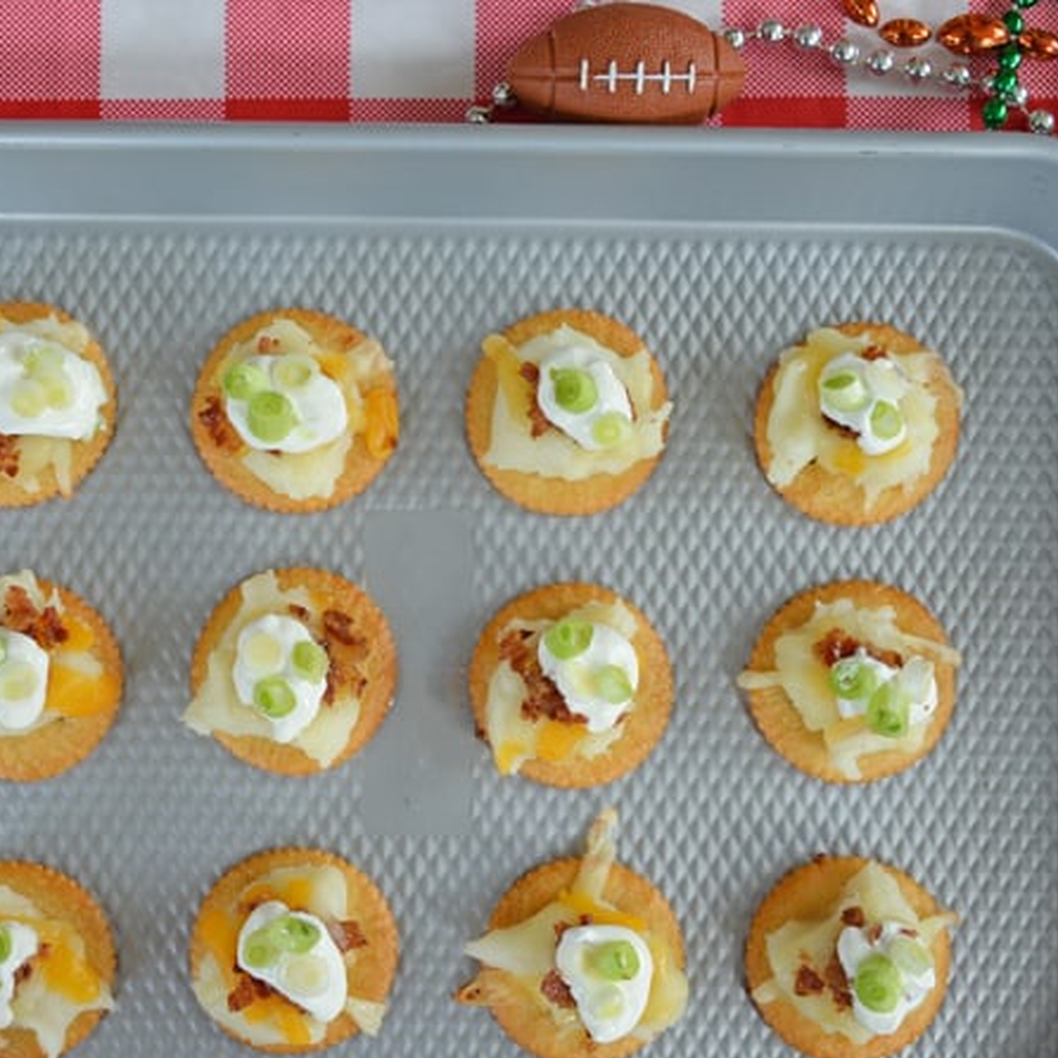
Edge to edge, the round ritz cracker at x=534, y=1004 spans 46 mm.
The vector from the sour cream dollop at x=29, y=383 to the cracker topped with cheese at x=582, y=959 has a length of 171 mm.
